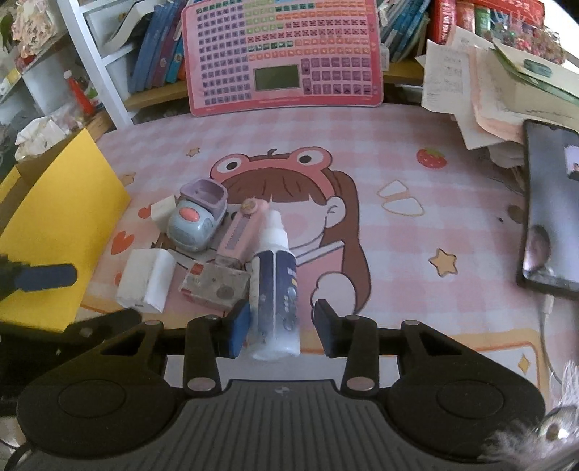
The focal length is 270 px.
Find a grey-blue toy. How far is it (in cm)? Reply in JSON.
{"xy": [191, 228], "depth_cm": 20.6}
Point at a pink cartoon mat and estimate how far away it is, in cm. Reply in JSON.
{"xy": [398, 163], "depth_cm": 26.6}
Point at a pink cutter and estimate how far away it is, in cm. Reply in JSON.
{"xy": [238, 232], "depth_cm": 22.5}
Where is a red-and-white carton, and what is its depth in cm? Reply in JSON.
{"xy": [216, 283], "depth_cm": 19.8}
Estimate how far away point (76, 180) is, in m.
0.218
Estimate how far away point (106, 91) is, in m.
0.417
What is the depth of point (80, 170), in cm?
22.1
